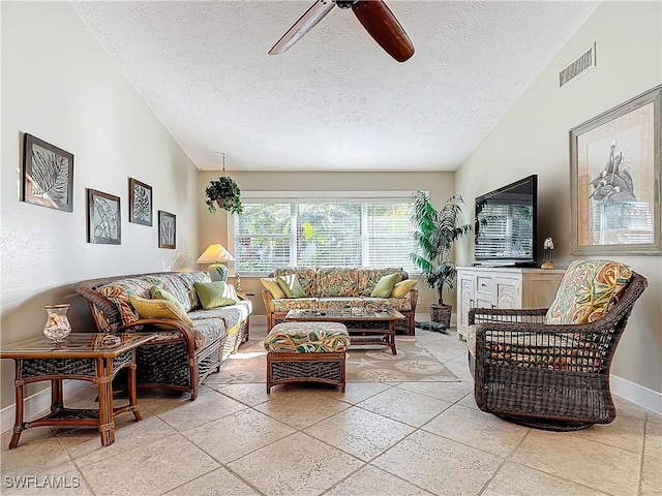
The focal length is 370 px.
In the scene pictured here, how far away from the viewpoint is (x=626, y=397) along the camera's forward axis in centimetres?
271

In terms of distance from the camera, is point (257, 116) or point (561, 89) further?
point (257, 116)

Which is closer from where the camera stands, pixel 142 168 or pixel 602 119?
pixel 602 119

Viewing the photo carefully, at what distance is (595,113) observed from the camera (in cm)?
308

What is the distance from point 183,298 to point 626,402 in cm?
387

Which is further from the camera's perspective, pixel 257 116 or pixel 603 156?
pixel 257 116

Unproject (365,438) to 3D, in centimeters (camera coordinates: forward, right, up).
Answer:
(211, 20, -108)

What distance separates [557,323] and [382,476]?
1.64 metres

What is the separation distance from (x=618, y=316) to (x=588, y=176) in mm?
1563

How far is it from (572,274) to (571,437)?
1.08m

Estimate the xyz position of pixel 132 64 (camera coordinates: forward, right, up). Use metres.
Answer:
(3.55, -1.89, 1.75)

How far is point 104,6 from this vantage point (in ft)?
9.58

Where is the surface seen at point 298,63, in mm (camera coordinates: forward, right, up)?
(3631, -317, 1798)

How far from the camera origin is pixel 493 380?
2.30 m

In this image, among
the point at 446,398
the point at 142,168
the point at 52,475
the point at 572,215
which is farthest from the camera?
the point at 142,168

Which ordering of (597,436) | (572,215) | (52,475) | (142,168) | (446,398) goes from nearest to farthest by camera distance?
(52,475) → (597,436) → (446,398) → (572,215) → (142,168)

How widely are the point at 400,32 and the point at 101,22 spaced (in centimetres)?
249

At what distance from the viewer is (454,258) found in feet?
20.5

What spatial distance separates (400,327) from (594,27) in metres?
3.74

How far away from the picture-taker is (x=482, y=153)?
17.1ft

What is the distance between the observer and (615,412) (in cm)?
237

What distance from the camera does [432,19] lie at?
3121mm

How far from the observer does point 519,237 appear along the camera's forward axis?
3.82m
